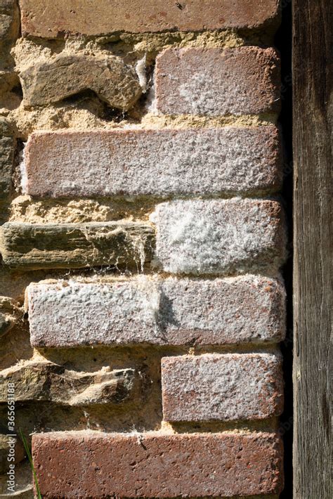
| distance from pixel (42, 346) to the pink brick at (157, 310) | 11 centimeters |
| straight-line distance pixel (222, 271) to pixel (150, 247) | 7 centimeters |
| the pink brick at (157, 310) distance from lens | 70 centimeters |
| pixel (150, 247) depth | 71 centimeters |
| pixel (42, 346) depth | 72 centimeters |
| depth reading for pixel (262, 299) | 70 centimeters |
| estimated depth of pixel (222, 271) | 71 centimeters |
